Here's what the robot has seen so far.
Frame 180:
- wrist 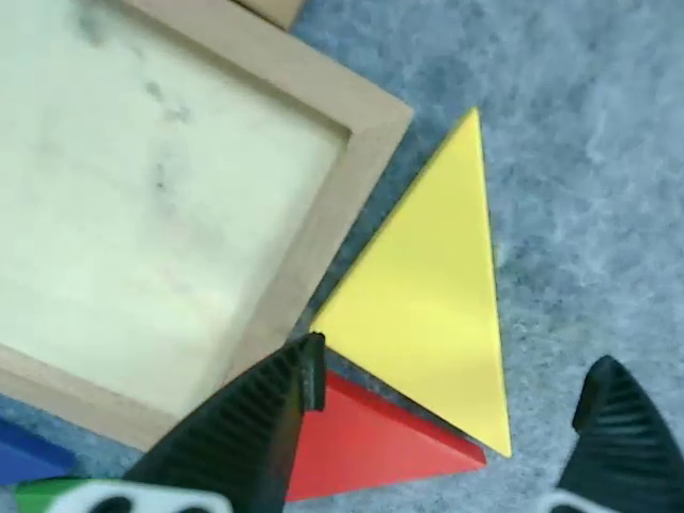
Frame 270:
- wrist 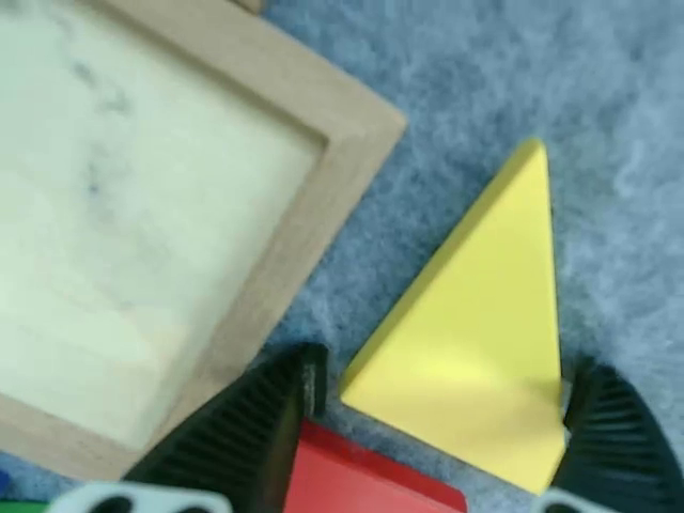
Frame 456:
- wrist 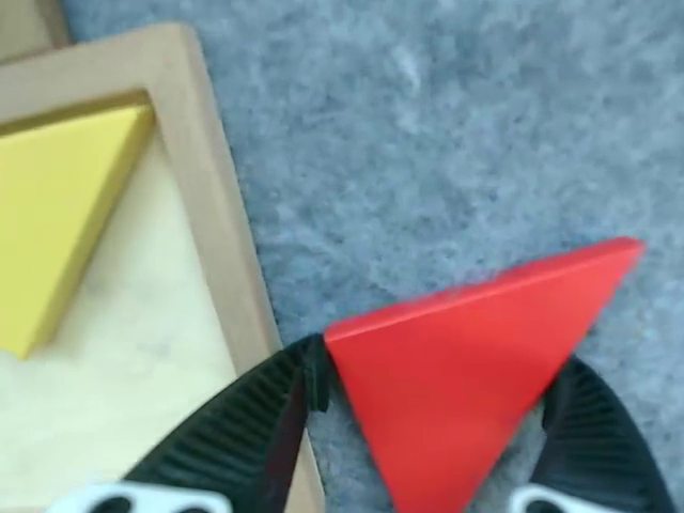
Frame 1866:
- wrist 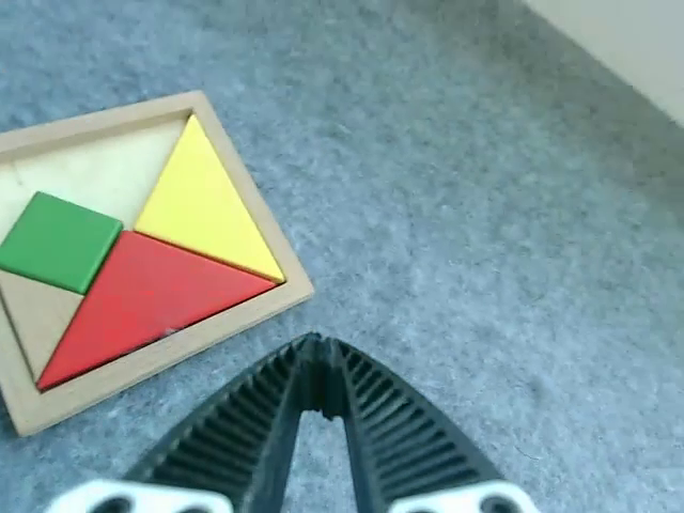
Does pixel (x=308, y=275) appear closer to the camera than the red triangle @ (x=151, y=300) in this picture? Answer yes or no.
No

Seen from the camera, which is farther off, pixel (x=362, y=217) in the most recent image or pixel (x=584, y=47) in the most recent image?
Pixel (x=584, y=47) in the most recent image

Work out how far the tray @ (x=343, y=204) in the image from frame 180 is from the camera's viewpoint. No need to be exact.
11 cm

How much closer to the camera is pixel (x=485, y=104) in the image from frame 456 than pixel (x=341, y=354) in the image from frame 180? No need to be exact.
4 cm

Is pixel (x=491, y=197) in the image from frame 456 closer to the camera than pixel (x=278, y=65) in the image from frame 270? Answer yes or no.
No

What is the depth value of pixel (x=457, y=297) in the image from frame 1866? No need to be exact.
26 cm

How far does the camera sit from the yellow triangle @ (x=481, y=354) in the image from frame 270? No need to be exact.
10 cm

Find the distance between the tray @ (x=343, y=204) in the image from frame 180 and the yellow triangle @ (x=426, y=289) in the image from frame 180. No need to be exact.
3 cm

